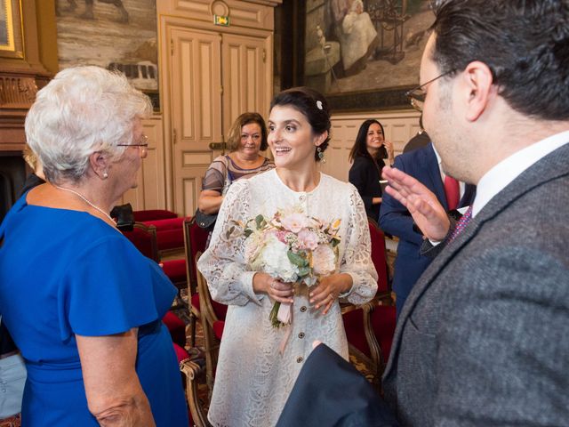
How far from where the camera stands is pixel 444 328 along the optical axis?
2.42 feet

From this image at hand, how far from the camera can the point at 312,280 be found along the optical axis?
1.85 m

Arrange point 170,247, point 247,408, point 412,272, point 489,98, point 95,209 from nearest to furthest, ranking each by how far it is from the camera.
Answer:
point 489,98, point 95,209, point 247,408, point 412,272, point 170,247

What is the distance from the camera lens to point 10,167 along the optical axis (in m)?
6.76

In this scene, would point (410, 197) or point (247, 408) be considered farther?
point (247, 408)

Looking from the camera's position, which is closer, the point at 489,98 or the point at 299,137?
the point at 489,98

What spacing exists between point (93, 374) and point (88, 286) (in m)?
0.25

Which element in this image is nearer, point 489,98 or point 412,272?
point 489,98

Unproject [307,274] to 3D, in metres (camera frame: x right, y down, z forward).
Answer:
(0.09, 0.25, 1.81)

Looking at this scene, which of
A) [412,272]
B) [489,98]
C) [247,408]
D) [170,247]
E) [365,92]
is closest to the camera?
[489,98]

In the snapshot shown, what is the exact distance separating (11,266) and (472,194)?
7.06 ft

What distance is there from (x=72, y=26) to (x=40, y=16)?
51cm

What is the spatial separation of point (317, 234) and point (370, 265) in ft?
1.87

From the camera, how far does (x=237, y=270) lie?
2.11m

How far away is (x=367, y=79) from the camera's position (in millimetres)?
8336

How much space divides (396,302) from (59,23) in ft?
23.9

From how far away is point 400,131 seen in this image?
7.70 m

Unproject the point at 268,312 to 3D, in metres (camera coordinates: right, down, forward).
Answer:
(-0.07, 0.47, 2.10)

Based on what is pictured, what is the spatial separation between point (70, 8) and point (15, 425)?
22.7ft

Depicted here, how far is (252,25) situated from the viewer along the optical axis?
9.20 m

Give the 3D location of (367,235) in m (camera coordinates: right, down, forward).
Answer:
(0.44, 0.11, 2.31)

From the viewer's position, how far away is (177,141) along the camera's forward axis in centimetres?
862

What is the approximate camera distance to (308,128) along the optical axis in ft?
7.47
